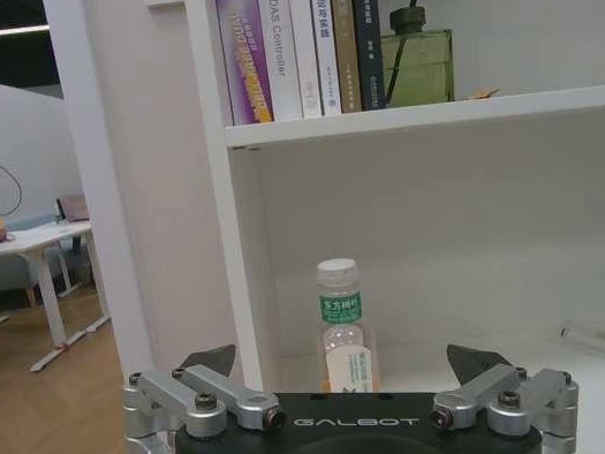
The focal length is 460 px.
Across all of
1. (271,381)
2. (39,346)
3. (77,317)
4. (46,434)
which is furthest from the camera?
(77,317)

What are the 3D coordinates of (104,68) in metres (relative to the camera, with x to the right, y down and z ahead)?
(-0.280, -0.224, 0.661)

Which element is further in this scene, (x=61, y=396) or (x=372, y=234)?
(x=61, y=396)

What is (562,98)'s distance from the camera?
421 millimetres

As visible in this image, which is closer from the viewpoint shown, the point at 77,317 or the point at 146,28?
the point at 146,28

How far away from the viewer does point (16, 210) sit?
4.034 m

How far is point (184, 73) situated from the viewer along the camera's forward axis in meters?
0.659

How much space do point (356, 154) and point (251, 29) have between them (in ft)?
0.828

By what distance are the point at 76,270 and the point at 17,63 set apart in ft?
9.378

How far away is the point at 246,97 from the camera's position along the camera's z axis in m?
0.481

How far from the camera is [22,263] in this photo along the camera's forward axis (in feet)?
12.294

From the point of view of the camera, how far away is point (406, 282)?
2.279 ft

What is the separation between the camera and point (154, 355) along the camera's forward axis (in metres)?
0.722

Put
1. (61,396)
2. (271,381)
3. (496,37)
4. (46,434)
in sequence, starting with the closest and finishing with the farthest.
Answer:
(271,381)
(496,37)
(46,434)
(61,396)

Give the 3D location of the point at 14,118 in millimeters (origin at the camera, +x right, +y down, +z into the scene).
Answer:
(-2630, -991, 4267)

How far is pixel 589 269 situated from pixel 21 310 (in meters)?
4.071

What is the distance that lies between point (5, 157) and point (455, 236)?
14.591 feet

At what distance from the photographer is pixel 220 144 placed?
1.410 feet

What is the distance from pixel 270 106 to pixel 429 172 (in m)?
0.291

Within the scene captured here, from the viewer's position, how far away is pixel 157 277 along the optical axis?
0.709 m

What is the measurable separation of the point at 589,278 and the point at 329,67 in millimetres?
537

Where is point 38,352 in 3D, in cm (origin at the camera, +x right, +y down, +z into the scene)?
(-162.7, 77.4, 280.4)

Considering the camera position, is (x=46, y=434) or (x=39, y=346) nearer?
(x=46, y=434)
